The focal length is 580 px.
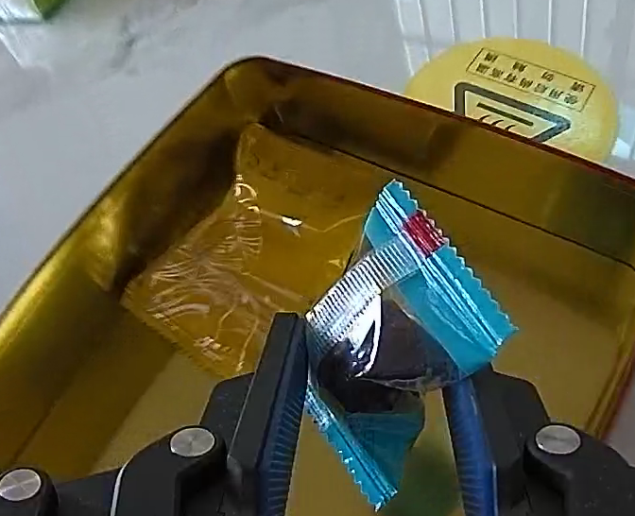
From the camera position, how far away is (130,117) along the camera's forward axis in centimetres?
30.2

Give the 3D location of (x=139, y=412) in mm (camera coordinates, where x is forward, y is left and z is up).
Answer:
(209, 68, -59)

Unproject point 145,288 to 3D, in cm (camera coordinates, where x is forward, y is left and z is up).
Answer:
(21.9, 6.7, -1.3)

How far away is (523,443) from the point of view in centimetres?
7.9

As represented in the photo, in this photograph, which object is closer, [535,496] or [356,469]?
[535,496]

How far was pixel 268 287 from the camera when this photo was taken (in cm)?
20.4

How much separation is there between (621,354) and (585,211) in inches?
1.93

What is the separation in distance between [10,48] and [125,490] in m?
0.433

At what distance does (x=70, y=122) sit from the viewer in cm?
31.5

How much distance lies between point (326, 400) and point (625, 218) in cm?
11.1

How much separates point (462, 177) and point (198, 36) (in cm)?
20.3

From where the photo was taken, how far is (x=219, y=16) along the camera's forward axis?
331 mm

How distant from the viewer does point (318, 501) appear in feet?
0.583

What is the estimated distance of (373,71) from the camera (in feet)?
0.894

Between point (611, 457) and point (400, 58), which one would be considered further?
point (400, 58)

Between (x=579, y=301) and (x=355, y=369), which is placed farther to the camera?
(x=579, y=301)

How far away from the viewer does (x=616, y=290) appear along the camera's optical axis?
181mm
